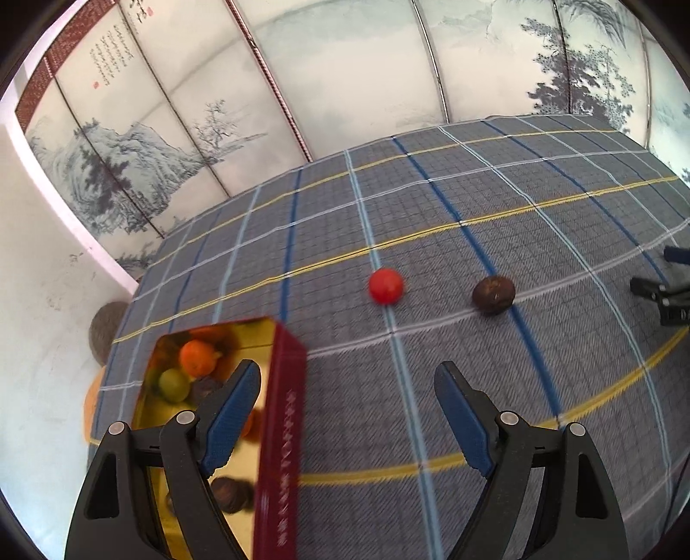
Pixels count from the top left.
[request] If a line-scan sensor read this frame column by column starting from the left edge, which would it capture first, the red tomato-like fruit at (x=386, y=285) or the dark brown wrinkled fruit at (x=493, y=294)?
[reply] The red tomato-like fruit.
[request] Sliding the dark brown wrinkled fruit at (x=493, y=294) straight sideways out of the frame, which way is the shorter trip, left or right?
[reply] Right.
